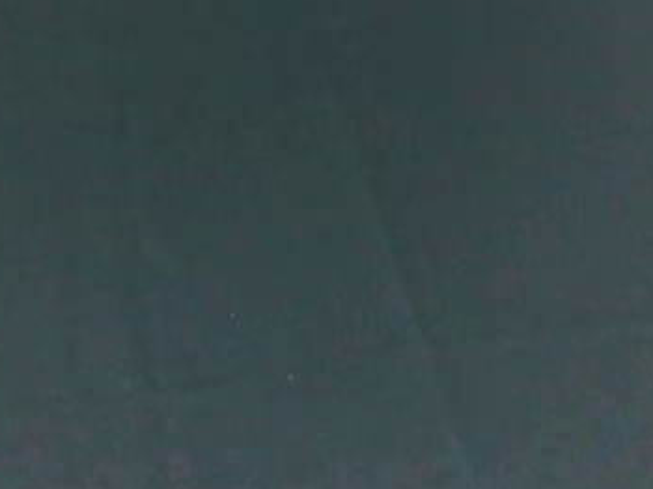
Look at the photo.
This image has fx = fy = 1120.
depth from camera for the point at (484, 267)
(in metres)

The point at (484, 267) sits about 0.453 metres away.

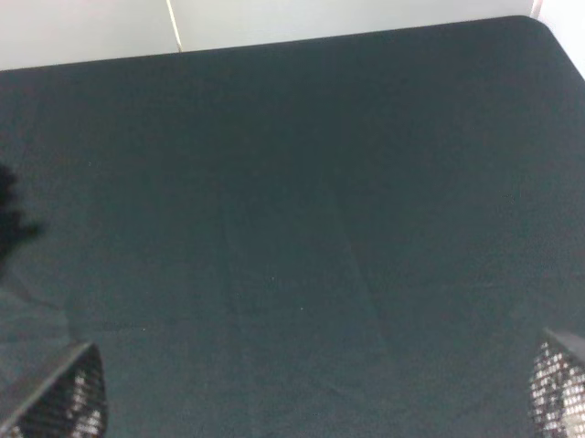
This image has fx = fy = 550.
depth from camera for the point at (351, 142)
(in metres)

The point at (351, 142) sits about 0.542 metres away.

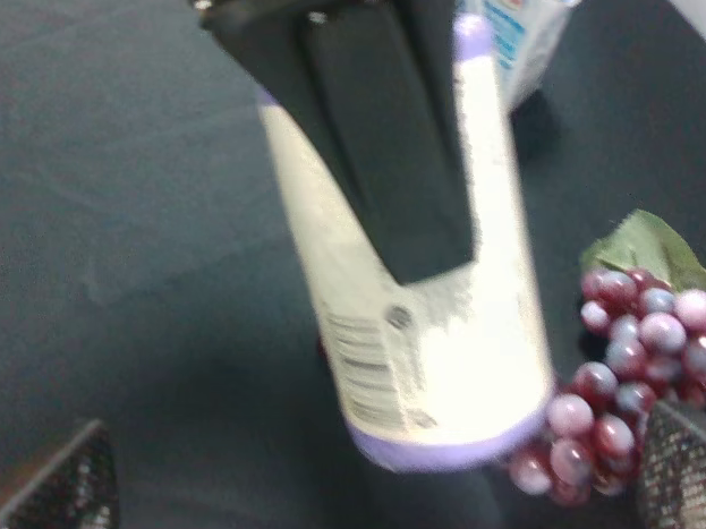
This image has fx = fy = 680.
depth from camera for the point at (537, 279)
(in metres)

The point at (537, 279) sits about 0.407 metres away.

